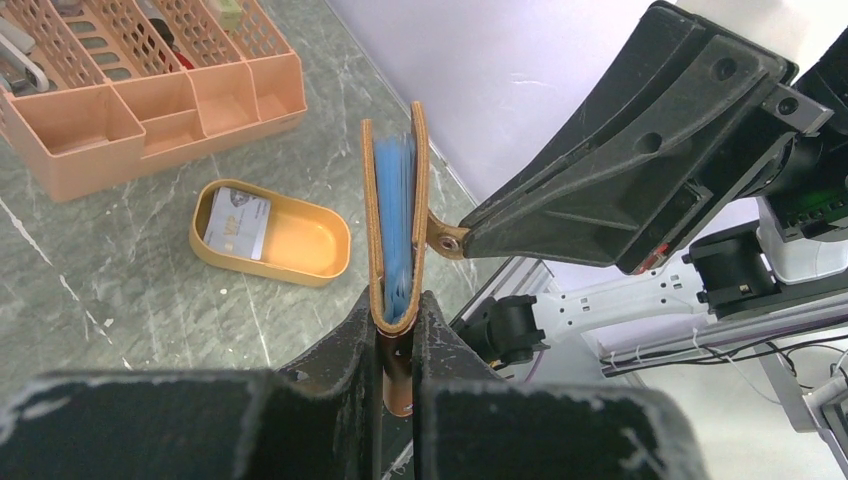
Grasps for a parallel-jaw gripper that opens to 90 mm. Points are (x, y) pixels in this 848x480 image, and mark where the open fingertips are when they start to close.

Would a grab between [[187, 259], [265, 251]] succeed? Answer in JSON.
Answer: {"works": true}

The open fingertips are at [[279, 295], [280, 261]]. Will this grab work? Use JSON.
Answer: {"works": true}

